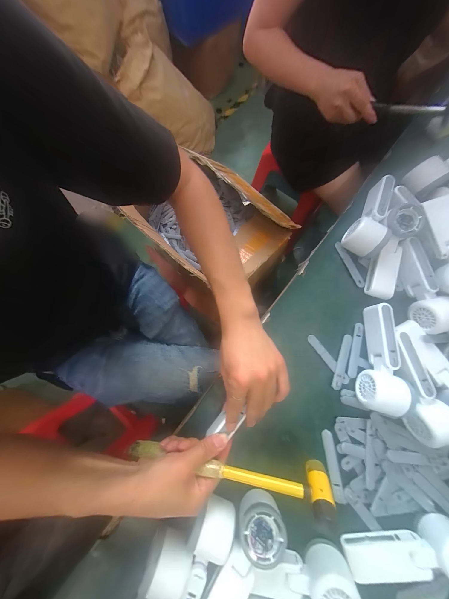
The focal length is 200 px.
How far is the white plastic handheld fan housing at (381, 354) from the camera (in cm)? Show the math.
Endpoints: (367, 307), (393, 418)
Physical span: about 18.4 cm
Apparent span = sqrt((393 - 367)^2 + (418 - 307)^2) = 114 px
Distance from the camera = focal length * physical span / apparent span = 200 * 18.4 / 114 = 32.3 cm
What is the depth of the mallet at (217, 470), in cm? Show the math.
Endpoints: (136, 441), (336, 508)
Physical span: about 27.4 cm
Apparent span = sqrt((336 - 136)^2 + (508 - 441)^2) = 211 px
Distance from the camera = focal length * physical span / apparent span = 200 * 27.4 / 211 = 26.0 cm
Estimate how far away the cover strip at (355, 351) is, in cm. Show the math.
Endpoints: (360, 323), (352, 379)
Physical span: about 9.8 cm
Apparent span = sqrt((360 - 352)^2 + (379 - 323)^2) = 57 px
Distance from the camera = focal length * physical span / apparent span = 200 * 9.8 / 57 = 34.4 cm
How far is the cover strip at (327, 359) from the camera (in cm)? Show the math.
Endpoints: (346, 335), (346, 384)
Physical span: about 8.4 cm
Apparent span = 384 - 335 = 49 px
Distance from the camera = focal length * physical span / apparent span = 200 * 8.4 / 49 = 34.3 cm
